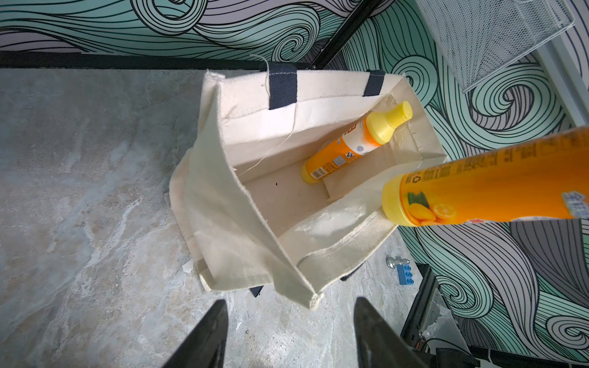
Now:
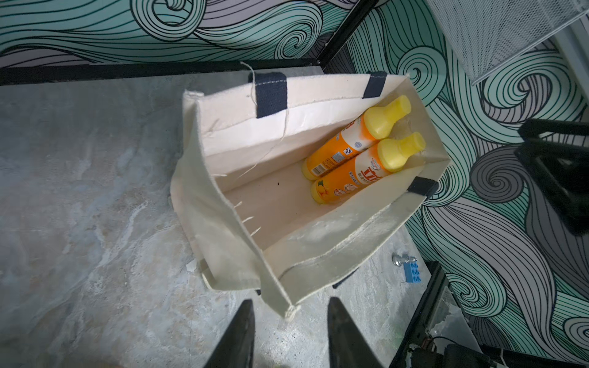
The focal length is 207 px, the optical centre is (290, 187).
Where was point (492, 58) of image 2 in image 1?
[479, 68]
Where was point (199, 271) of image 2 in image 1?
[196, 272]
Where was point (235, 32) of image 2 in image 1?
[235, 31]
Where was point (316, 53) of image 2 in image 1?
[312, 58]
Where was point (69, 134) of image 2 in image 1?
[58, 124]
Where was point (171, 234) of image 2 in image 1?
[166, 233]
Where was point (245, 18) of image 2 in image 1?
[245, 18]
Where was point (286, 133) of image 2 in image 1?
[295, 128]
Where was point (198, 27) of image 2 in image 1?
[198, 22]
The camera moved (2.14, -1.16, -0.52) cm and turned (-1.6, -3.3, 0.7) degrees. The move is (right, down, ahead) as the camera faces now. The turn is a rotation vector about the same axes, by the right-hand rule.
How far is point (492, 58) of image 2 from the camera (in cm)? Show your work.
Match in image 1: (479, 68)
Lens distortion: small, but non-square pixels can throw off triangulation
Depth by eye ≈ 40.1 cm
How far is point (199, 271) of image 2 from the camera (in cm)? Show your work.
Match in image 1: (196, 272)
Lens distortion: small
With the camera's turn undone = (196, 272) rotated by (1.6, 3.3, -0.7) degrees = (212, 264)
Shift in x = 212 − 199 = 13 px
Pixels from centre = 212 − 290 = -78 px
Depth = (focal length × move right − pixels from centre × move ahead) ÷ shift = (207 × 2.14 − (-78) × (-0.52)) ÷ 13 = (442.98 − 40.56) ÷ 13 = 402.42 ÷ 13 = 31.0 cm
